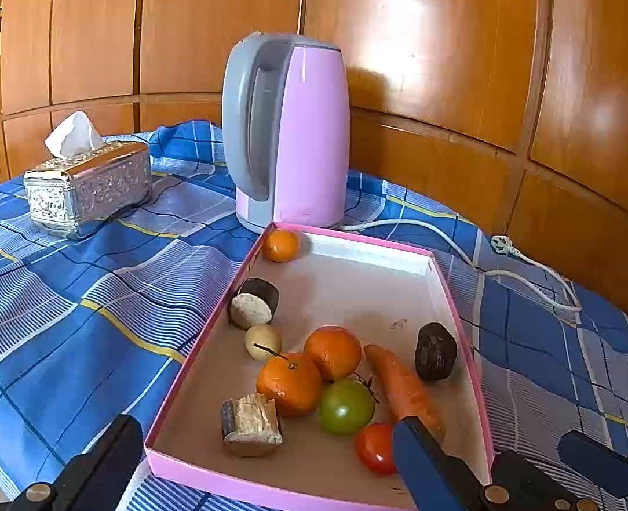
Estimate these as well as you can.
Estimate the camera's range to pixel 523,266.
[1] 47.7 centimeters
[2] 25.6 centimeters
[1] 47.7 centimeters
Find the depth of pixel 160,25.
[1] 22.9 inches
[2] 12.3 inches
[1] 22.9 inches
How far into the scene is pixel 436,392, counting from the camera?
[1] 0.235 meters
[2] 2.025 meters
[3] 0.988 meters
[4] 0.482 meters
[1] 0.235 meters
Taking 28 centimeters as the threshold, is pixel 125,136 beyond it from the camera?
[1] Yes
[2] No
[1] Yes
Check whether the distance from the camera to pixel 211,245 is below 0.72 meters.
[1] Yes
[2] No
[1] Yes
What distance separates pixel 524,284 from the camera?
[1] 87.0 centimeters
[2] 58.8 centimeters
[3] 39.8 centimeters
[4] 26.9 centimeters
[3] 39.8 centimeters
